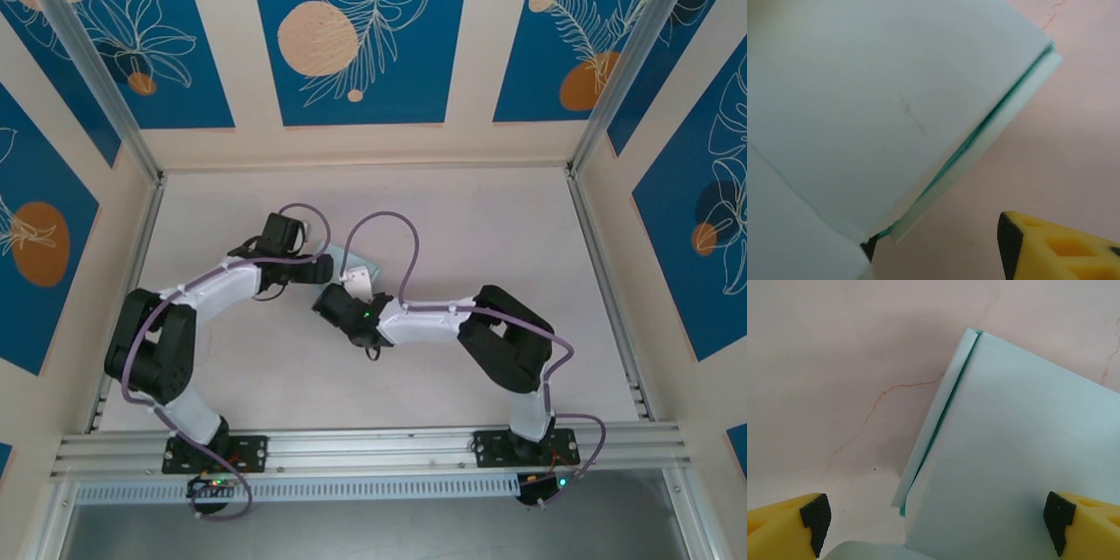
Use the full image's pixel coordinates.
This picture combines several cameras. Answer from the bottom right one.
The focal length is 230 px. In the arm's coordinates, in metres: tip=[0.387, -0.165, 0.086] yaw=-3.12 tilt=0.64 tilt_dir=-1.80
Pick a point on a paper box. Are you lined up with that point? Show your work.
Paper box: at (1009, 456)
Going straight down, the gripper lands at: (936, 504)
Error right in the picture: about 0.032 m
Error up in the picture: about 0.020 m
Picture right, in the arm's axes = (cos(yaw), sin(yaw)) = (cos(-3.12), sin(-3.12)) = (-1.000, -0.022)
Picture up, in the arm's axes = (-sin(yaw), cos(yaw)) = (0.022, -1.000)
Move = error right * picture right + error up * picture up = 0.032 * (-1.000, -0.022) + 0.020 * (0.022, -1.000) = (-0.032, -0.021) m
Goal = tip + move = (0.387, -0.165) + (-0.032, -0.021) = (0.355, -0.186) m
Distance to move = sqrt((-0.032)^2 + (-0.021)^2) = 0.038 m
Lined up (within 0.02 m)? 0.038 >= 0.02, so no
